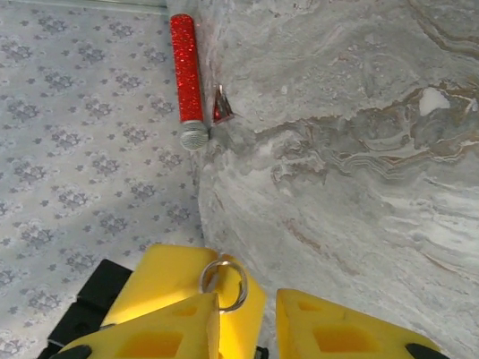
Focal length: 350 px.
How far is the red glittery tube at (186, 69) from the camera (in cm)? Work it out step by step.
Physical span ≈ 18.4 cm
Edge pixels: (181, 14), (192, 120)
Span in pixels = √((192 - 181)² + (120 - 14)²) = 107 px
Depth = focal length · physical span / span in pixels = 350 · 18.4 / 107 = 60.2 cm
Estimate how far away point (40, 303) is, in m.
0.60
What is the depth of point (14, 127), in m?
0.63
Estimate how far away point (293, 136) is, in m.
0.38
